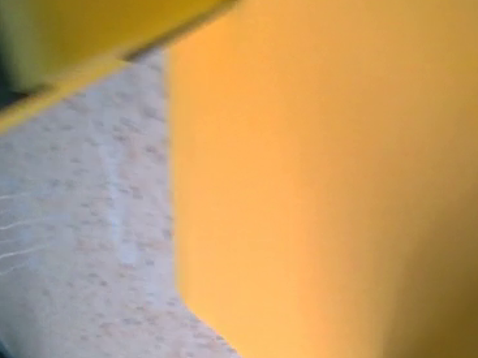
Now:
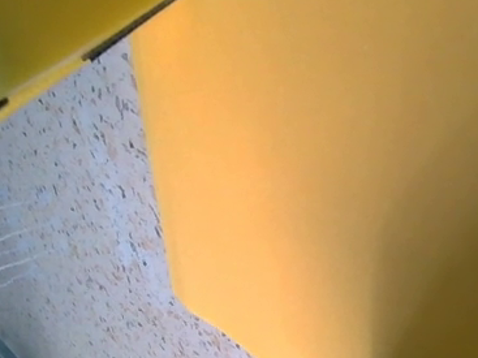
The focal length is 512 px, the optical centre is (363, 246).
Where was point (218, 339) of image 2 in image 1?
[214, 342]
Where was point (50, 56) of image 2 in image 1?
moved
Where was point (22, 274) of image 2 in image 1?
[23, 263]
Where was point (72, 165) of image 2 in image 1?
[89, 163]
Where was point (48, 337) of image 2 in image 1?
[41, 329]
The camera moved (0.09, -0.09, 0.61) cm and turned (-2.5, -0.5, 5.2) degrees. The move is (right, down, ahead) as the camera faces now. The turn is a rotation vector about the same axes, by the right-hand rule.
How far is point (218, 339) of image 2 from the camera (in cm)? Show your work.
Match in image 1: (214, 342)
Lens distortion: small
Without the rotation = (214, 342) rotated by (2.5, 0.5, -5.2) degrees = (228, 332)
Disparity in x = 228 - 218 = 10 px
Pixels from centre = 228 - 363 = -135 px
Depth = (focal length * move right - pixels from centre * move ahead) / disparity = (512 * 0.09 - (-135) * 0.61) / 10 = (46.08 - (-82.35)) / 10 = 128.43 / 10 = 12.8 cm
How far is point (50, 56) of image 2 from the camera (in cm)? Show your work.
Match in image 1: it moved, so can't triangulate
Estimated depth ~ 6.3 cm
